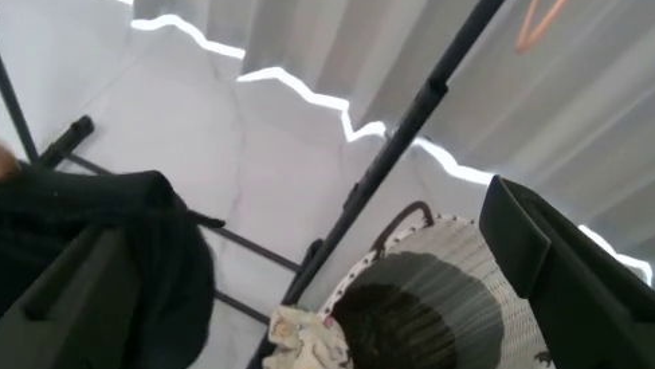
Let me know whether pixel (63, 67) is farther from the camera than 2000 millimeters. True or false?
False
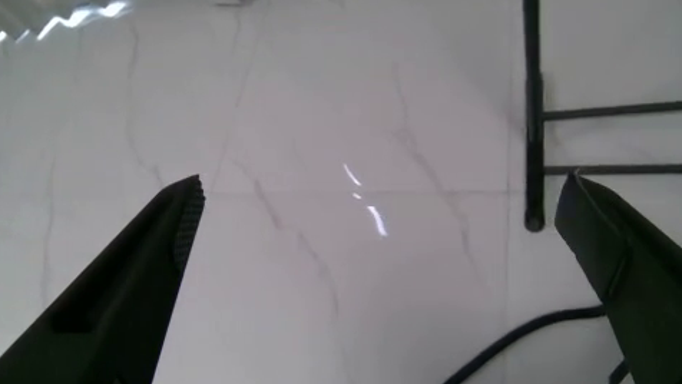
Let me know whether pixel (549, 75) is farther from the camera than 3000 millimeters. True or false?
False
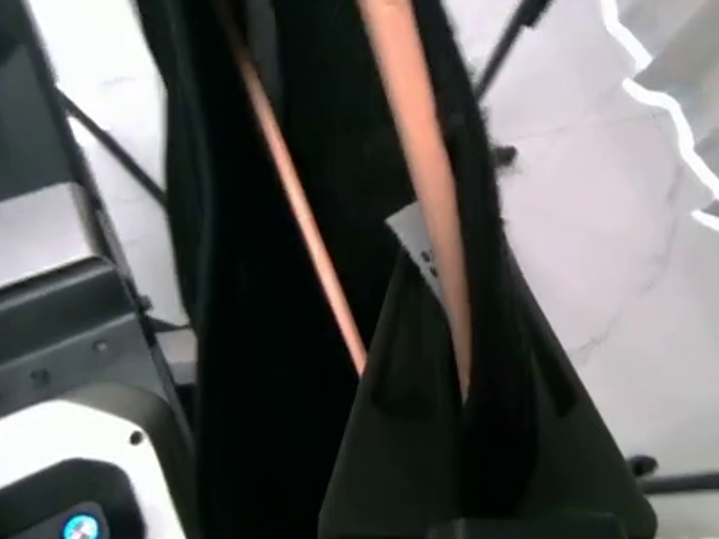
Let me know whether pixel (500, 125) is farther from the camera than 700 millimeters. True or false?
True
